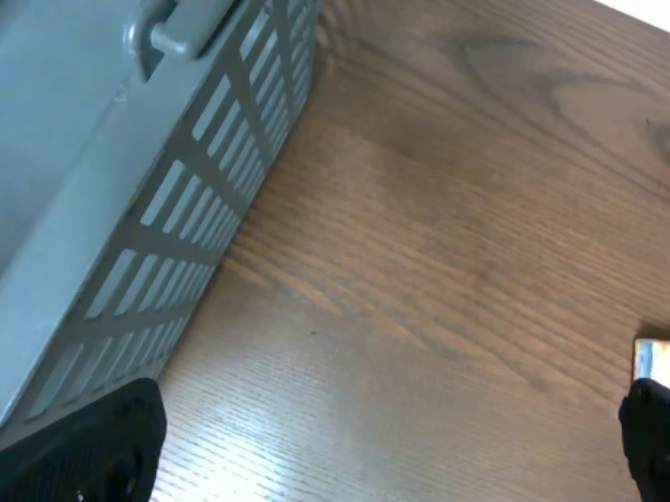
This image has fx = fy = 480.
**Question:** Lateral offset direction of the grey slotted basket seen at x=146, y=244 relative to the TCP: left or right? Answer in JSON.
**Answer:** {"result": "left"}

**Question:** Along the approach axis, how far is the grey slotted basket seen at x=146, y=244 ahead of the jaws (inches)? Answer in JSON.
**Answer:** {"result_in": 3.4}

